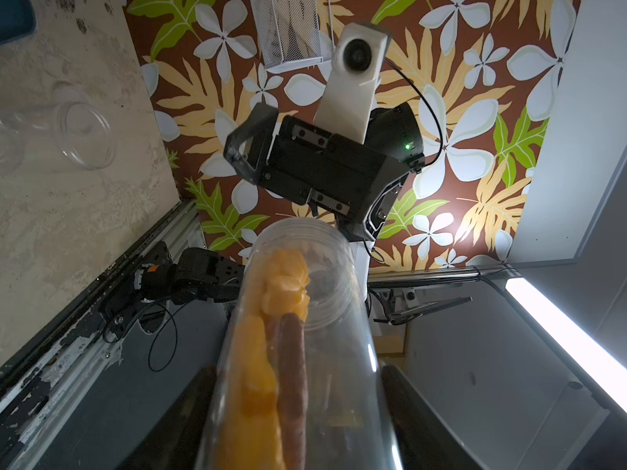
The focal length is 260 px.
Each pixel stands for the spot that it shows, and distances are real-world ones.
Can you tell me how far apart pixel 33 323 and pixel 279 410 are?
1.321ft

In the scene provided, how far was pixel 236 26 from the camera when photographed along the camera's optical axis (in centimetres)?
56.9

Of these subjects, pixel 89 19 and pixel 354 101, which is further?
pixel 89 19

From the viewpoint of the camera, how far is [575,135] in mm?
702

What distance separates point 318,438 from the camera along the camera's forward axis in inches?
2.67

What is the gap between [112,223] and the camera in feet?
1.42

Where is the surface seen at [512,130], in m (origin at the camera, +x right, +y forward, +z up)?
(0.486, 0.672, 0.240)

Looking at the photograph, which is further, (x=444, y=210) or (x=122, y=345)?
(x=444, y=210)

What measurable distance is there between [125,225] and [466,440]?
14.092ft

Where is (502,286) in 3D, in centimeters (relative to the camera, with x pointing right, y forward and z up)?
(53.3, 77.9, -13.5)

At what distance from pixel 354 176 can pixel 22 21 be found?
441mm

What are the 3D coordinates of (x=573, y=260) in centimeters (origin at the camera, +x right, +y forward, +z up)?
(84.7, 91.1, -7.8)

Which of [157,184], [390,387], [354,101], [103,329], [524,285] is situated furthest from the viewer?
[524,285]

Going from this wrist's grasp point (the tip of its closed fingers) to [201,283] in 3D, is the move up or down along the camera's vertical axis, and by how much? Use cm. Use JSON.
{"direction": "down", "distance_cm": 2.9}

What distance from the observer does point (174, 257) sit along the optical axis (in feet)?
2.01

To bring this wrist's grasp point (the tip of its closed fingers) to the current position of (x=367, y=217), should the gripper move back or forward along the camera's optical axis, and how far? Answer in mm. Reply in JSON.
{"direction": "forward", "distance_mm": 93}

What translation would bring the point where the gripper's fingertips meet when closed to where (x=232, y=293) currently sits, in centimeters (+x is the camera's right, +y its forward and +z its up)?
(-14.5, 38.2, -5.0)

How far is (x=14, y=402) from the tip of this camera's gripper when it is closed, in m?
0.39

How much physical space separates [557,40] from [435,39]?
260 mm

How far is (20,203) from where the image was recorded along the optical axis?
291 mm

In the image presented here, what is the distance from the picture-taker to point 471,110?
2.130 feet

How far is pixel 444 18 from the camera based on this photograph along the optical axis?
57.2 centimetres

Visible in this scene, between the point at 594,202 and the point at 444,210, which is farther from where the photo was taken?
the point at 594,202

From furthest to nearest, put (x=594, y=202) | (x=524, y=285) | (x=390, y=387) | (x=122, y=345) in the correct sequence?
(x=594, y=202)
(x=524, y=285)
(x=122, y=345)
(x=390, y=387)

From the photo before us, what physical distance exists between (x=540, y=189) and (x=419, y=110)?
0.42m

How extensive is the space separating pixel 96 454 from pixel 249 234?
53.2 cm

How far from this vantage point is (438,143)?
681 mm
